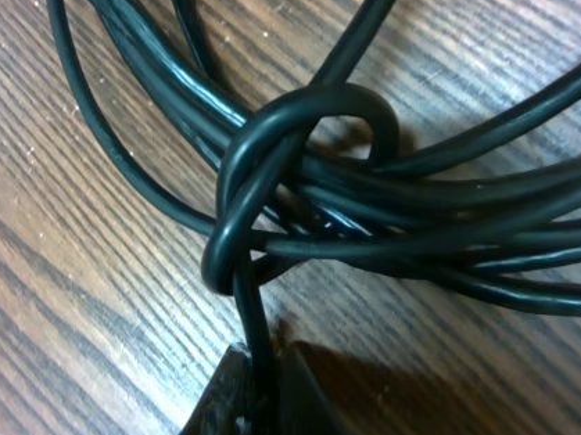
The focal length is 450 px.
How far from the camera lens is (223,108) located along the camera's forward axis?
0.304ft

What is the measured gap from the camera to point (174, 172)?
0.108 meters

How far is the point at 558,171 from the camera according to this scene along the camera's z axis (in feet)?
0.263

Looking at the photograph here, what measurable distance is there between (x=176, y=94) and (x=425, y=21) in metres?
0.054

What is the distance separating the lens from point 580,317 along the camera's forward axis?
0.082 m

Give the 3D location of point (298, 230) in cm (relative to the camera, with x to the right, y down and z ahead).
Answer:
(0.2, 0.3, 9.1)

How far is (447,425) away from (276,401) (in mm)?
38

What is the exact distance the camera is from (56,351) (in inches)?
4.72

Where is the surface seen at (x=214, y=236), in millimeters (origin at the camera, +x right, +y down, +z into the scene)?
(-14, 3, 80)

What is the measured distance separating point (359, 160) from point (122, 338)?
0.074 metres

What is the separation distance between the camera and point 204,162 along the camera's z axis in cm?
10.5

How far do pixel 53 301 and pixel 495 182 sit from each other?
112 mm

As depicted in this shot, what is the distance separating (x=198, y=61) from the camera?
10.3 cm

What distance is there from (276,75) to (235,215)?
3.9 cm

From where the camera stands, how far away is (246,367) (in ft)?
0.272

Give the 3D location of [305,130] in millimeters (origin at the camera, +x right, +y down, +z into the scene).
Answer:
(3, -15, 75)

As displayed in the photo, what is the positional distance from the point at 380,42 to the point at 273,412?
74 millimetres

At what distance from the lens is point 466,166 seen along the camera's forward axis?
8.7cm

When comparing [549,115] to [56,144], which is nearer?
[549,115]

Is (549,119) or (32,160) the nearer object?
(549,119)

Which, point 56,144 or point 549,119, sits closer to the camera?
point 549,119
